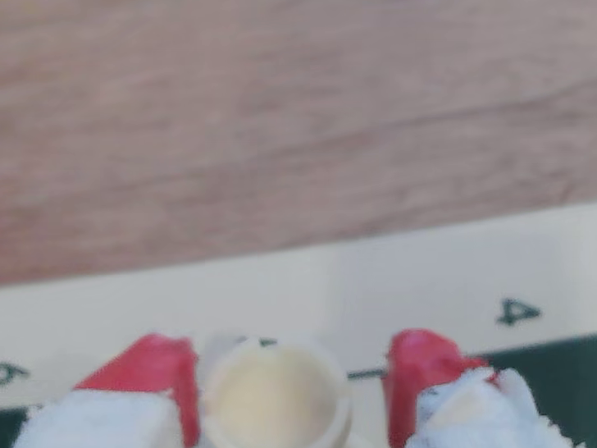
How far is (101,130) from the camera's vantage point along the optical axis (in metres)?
0.17

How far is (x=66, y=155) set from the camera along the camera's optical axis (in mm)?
169

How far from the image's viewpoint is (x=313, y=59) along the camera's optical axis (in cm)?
17.6

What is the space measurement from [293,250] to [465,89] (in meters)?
0.04

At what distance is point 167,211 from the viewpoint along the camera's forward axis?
0.16m

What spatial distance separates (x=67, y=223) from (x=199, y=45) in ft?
0.14

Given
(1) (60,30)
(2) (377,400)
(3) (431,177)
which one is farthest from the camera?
(1) (60,30)

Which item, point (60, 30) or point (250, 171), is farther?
point (60, 30)

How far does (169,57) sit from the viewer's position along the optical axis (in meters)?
0.18

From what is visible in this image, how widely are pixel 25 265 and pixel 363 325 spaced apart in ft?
0.18

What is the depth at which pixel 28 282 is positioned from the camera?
154mm

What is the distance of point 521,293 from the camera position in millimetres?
144

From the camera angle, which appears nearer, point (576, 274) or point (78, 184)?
point (576, 274)

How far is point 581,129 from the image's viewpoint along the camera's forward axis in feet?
0.53

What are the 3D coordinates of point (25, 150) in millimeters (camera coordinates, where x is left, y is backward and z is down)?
(47, -171, -12)

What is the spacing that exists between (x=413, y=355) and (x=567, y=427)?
3.6 cm

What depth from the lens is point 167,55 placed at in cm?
18.1

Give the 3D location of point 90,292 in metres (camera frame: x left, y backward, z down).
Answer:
(0.032, -0.152, 0.011)

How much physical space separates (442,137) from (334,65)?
2.5 cm

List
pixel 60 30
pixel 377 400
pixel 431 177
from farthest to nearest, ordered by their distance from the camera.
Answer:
pixel 60 30 > pixel 431 177 > pixel 377 400

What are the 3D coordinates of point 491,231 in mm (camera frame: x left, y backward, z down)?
(-29, -151, 1)

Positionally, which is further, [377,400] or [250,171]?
[250,171]

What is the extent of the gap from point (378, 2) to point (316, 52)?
0.054ft
